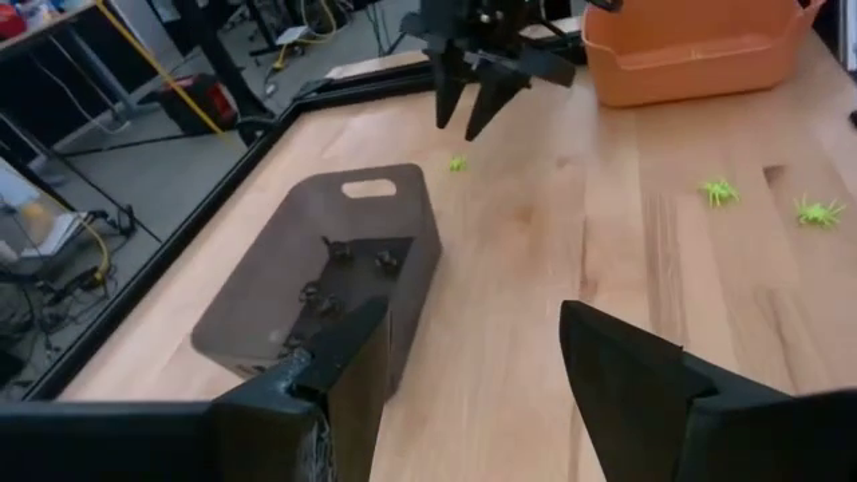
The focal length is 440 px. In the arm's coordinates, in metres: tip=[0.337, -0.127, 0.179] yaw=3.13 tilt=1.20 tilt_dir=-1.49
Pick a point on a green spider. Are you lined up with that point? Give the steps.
Green spider: at (817, 214)
Going straight down, the gripper lands: below the image
Offset right in the image ≈ 0.236 m
Offset up in the image ≈ 0.180 m
Image right, in the arm's axes = (cos(yaw), sin(yaw)) = (cos(3.13), sin(3.13)) = (-1.000, 0.012)
Image up, in the arm's axes = (-sin(yaw), cos(yaw)) = (-0.012, -1.000)
Move = offset right · image right + offset up · image up = 0.236 · (-1.000, 0.012) + 0.180 · (-0.012, -1.000) = (-0.238, -0.177) m
Target = tip + move = (0.337, -0.127) + (-0.238, -0.177) = (0.099, -0.304) m
Length of the move = √((-0.238)² + (-0.177)²) = 0.297 m
Lined up (within 0.02 m)? 0.297 ≥ 0.02, so no
